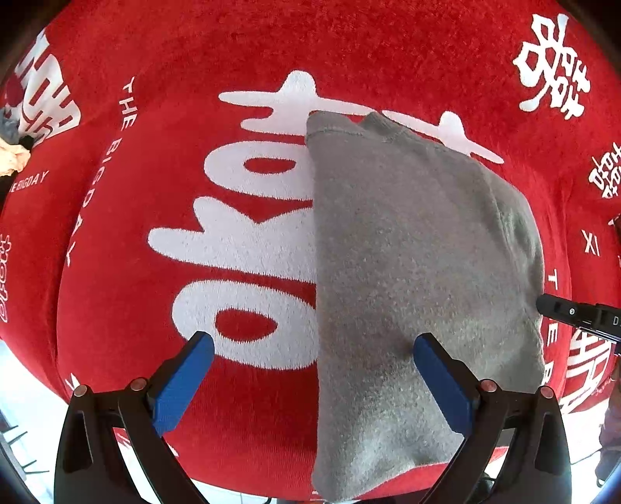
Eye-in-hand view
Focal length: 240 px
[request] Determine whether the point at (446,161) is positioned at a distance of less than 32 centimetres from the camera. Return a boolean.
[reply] true
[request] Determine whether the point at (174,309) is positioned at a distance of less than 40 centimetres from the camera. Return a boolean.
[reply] true
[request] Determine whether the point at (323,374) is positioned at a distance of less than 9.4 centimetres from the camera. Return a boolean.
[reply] false
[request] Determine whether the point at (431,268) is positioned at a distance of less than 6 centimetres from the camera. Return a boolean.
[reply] false
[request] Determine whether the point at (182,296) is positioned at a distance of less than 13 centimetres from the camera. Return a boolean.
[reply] false
